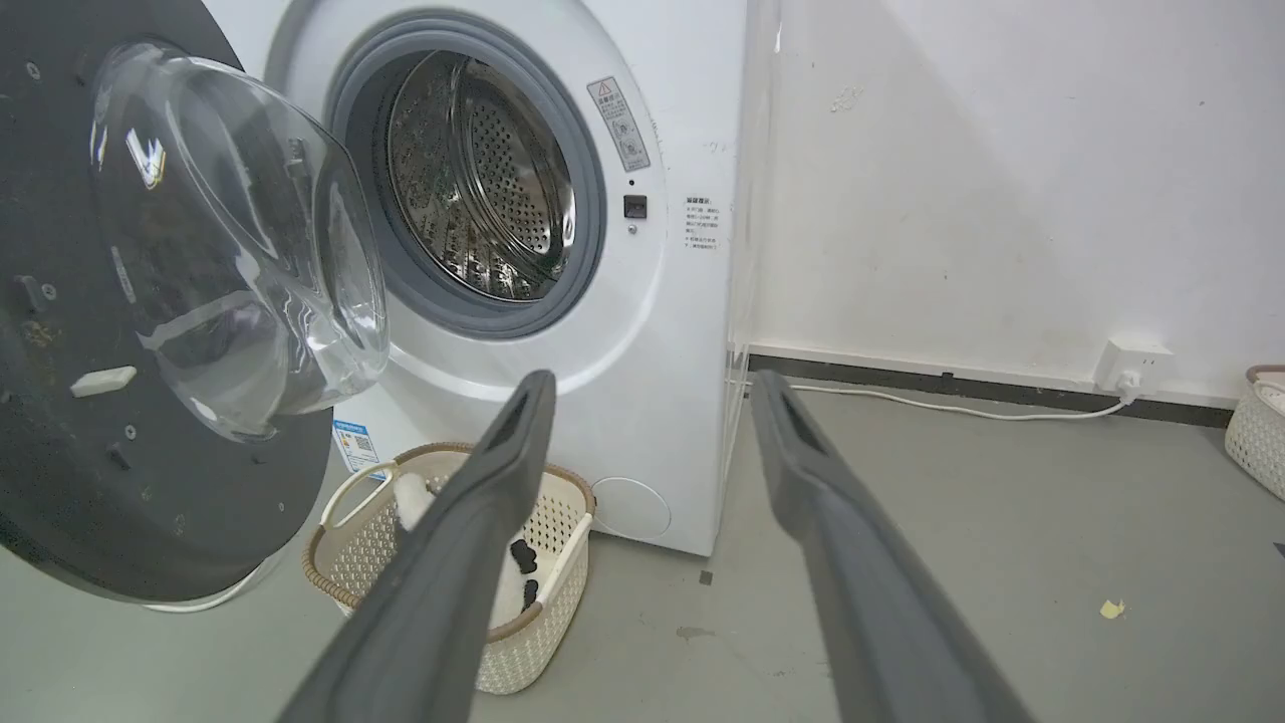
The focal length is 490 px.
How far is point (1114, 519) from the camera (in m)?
0.709
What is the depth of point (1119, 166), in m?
0.742
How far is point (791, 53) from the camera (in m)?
0.799
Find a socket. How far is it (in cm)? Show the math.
Pixel: (1130, 354)
Edges: (1099, 363), (1171, 372)
Apparent size = √((1171 - 1099)² + (372 - 363)²) = 73 px
Actual size ≈ 11.8 cm
Depth = focal length · actual size / apparent size = 490 · 11.8 / 73 = 79.2 cm
